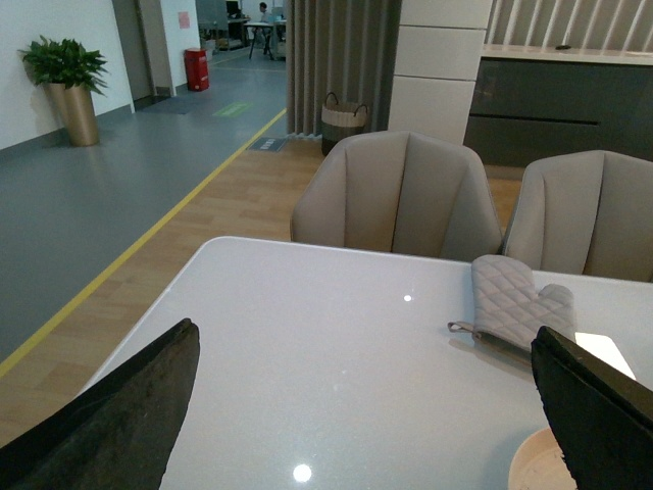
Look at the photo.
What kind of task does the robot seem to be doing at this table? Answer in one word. Tidying
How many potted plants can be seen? Just one
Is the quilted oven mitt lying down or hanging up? The oven mitt is lying down on the table.
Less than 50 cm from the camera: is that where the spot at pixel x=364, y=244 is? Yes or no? No.
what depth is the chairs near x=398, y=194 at Roughly 89.8 cm.
